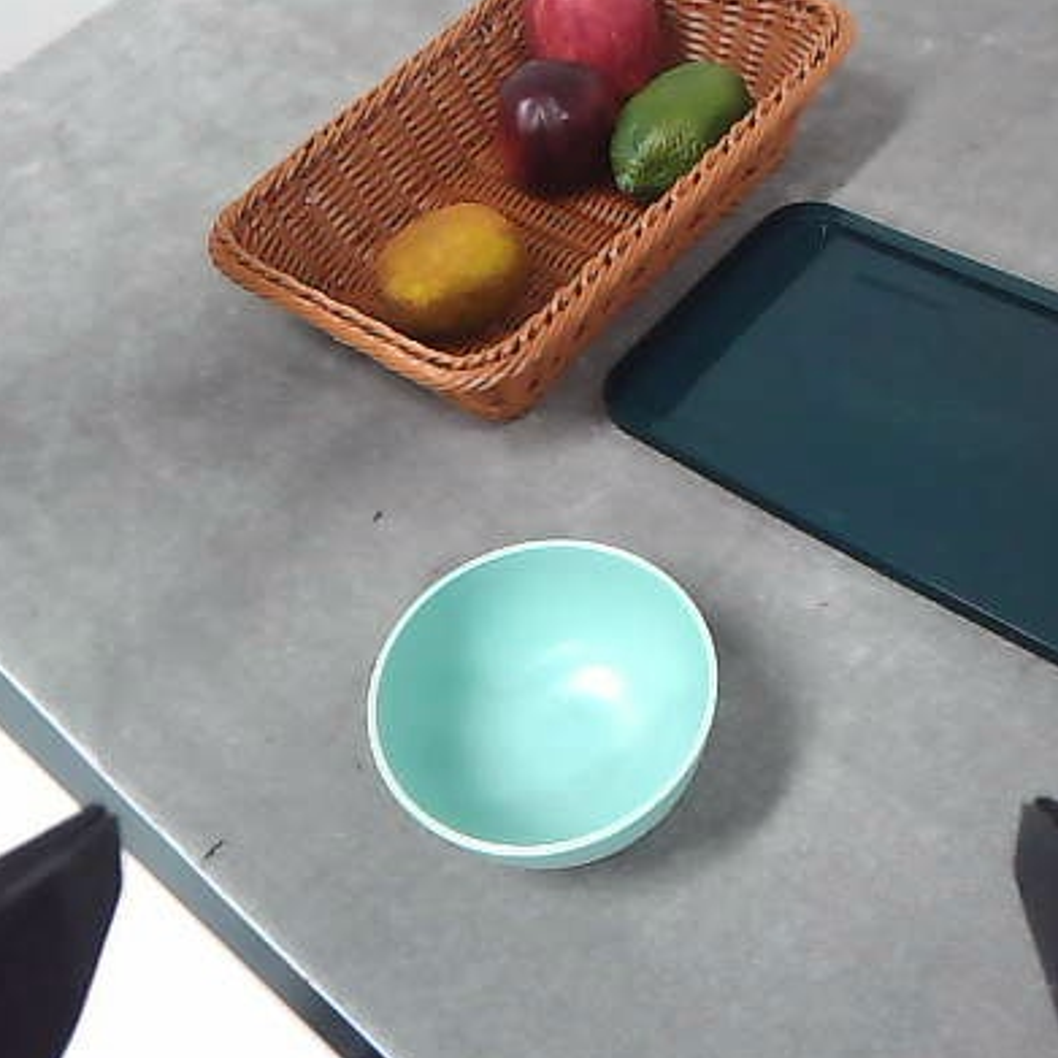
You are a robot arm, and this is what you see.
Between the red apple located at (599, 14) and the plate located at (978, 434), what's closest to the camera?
plate
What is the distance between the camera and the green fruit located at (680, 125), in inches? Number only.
22.1
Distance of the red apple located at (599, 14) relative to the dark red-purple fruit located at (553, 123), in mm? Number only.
68
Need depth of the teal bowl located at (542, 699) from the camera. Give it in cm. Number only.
46.3
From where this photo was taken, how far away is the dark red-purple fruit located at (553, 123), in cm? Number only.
58.1
